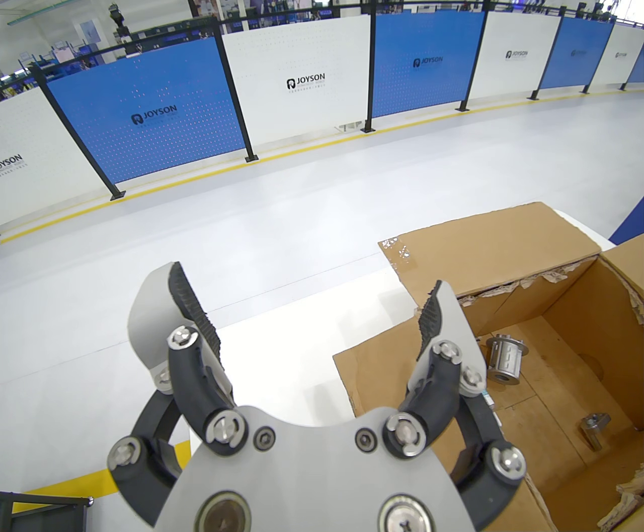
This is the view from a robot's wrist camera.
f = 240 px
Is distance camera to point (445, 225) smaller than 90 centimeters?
yep
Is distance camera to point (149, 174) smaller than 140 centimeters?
nope
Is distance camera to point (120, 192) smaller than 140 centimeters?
nope
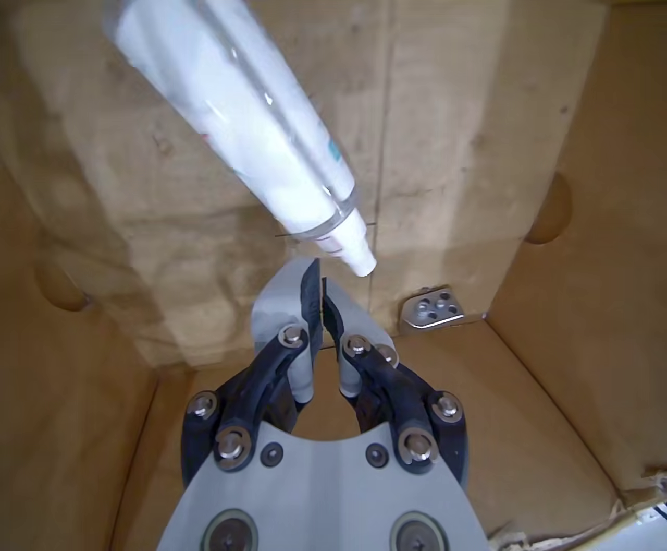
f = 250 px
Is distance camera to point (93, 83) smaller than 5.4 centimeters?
nope
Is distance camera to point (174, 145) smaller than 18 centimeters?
yep
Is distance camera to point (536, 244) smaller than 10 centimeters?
nope
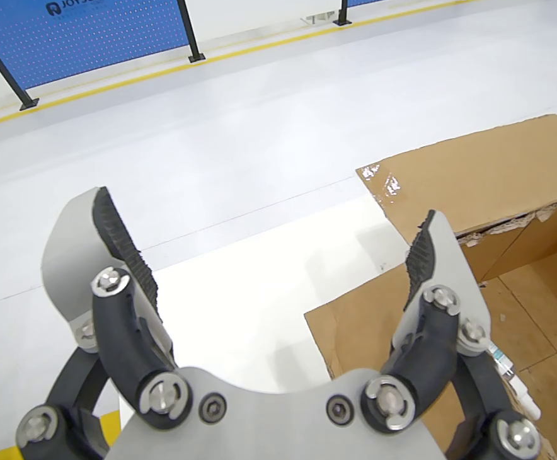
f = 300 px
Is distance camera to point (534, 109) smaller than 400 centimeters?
yep
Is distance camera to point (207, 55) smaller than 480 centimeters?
yep
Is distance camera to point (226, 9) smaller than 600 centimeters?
yep
